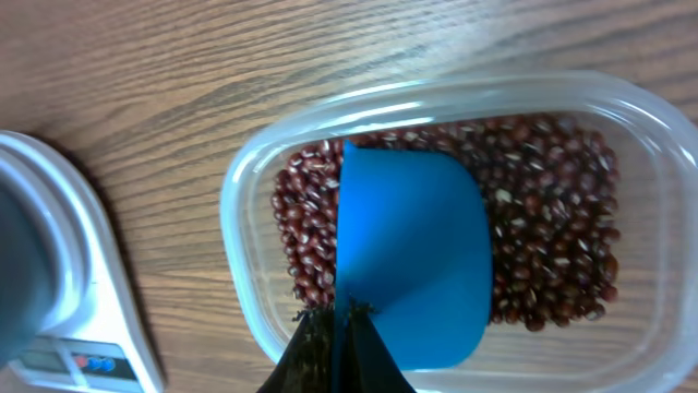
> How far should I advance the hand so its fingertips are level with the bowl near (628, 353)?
Projected onto the approach axis, the distance from the fingertips to the bowl near (628, 353) comes to 6.0 centimetres.
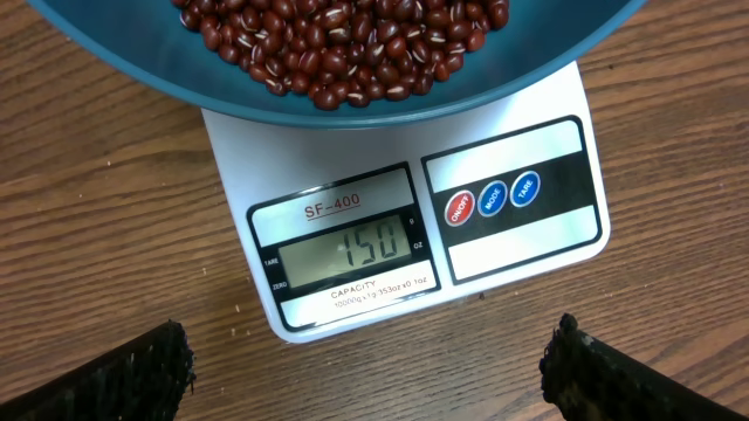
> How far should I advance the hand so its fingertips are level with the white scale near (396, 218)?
Projected onto the approach axis, the distance from the fingertips to the white scale comes to 6.9 centimetres.
